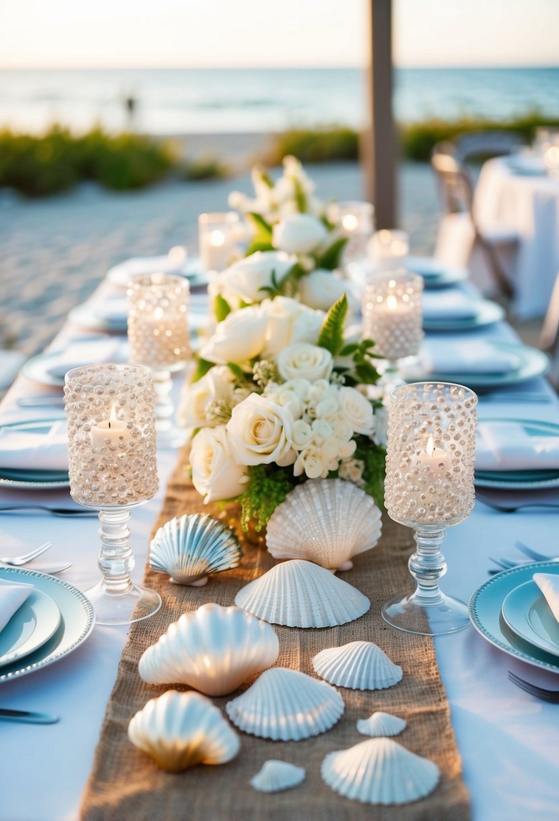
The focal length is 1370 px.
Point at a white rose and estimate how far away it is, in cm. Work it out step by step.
Pixel: (255, 274)
Opposite edges: (224, 289), (292, 257)
Size in pixels = √((292 − 224)² + (289 − 257)²) = 75 px
True size ≈ 9.7 cm
Distance from the camera = focal length × true size ÷ size in pixels = 1370 × 9.7 ÷ 75 = 177.2 cm
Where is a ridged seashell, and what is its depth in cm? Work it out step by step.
Pixel: (212, 649)
Opposite edges: (137, 666), (277, 638)
Size in pixels = √((277 − 137)² + (666 − 638)²) = 143 px
True size ≈ 12.3 cm
Distance from the camera = focal length × true size ÷ size in pixels = 1370 × 12.3 ÷ 143 = 117.8 cm
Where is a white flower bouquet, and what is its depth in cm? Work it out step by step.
Pixel: (282, 407)
Opposite edges: (228, 499), (343, 296)
Size in pixels = √((343 − 228)² + (499 − 296)²) = 233 px
True size ≈ 25.5 cm
Distance from the camera = focal length × true size ÷ size in pixels = 1370 × 25.5 ÷ 233 = 149.9 cm
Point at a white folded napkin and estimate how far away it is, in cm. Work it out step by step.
Pixel: (466, 358)
Opposite edges: (421, 354), (518, 361)
Size in pixels = √((518 − 421)² + (361 − 354)²) = 97 px
True size ≈ 14.9 cm
Distance from the camera = focal length × true size ÷ size in pixels = 1370 × 14.9 ÷ 97 = 210.4 cm
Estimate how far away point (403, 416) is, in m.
1.316
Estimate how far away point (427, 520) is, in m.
1.323
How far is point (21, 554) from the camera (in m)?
1.491
